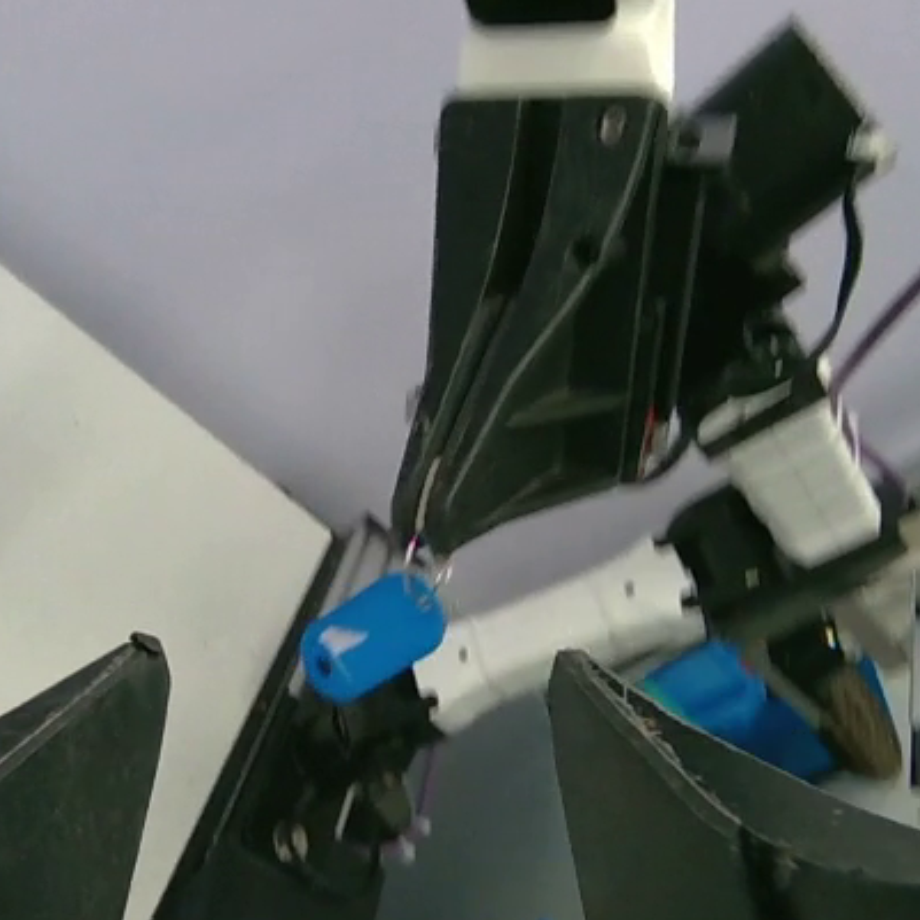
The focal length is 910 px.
[request] How wide is the blue tag at (391, 625), so I know how far to open the claw in centimetres?
[reply] 2.2 cm
[request] Tell me how far into the scene the blue tag at (391, 625) sits, measured from the camera. In centimetres, please.
[reply] 21.4 cm
